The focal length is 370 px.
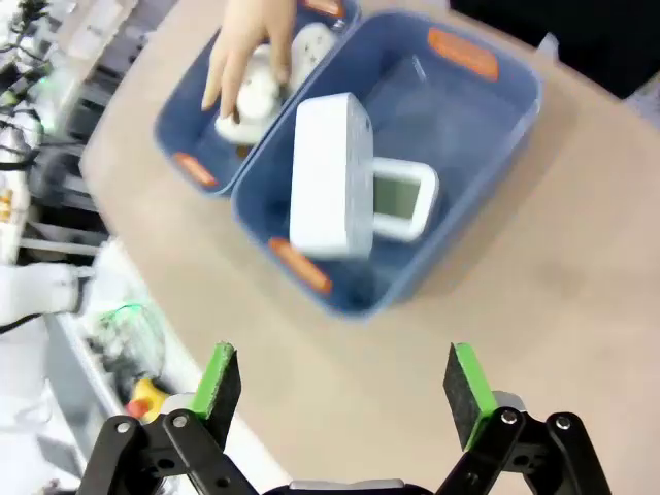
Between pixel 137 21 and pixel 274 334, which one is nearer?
pixel 274 334

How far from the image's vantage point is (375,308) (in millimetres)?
295

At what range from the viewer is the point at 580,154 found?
0.31 meters

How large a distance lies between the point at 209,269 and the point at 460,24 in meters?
0.47

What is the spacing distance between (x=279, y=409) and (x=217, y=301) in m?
0.17

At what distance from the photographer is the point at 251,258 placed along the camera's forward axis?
0.48m

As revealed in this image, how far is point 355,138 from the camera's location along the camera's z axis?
0.982 feet

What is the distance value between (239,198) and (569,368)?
37.5 cm

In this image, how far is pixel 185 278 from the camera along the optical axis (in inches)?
21.18

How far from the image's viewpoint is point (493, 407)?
97mm

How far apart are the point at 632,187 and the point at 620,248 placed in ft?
0.21

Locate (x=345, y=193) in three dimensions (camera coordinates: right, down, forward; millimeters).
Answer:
(11, -46, 277)

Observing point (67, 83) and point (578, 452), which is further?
point (67, 83)

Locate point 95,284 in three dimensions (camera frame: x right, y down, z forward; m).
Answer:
(-0.567, 0.071, 0.775)

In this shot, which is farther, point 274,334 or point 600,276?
point 274,334

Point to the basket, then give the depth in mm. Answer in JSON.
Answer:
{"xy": [495, 114], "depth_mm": 346}

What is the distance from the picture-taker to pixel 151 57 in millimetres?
681

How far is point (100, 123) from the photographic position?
0.76 meters
